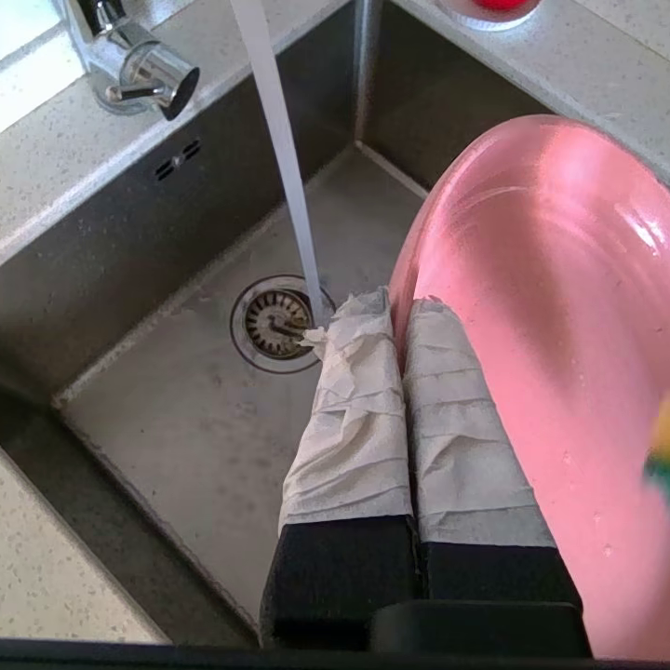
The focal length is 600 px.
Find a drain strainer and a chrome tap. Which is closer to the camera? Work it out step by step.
Drain strainer: pixel (271, 313), depth ≈ 62.3 cm
Chrome tap: pixel (142, 77), depth ≈ 41.4 cm
Compare the depths: 41.4 < 62.3
Answer: chrome tap
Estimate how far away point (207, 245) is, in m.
0.61
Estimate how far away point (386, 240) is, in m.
0.67
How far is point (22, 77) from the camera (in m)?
0.45
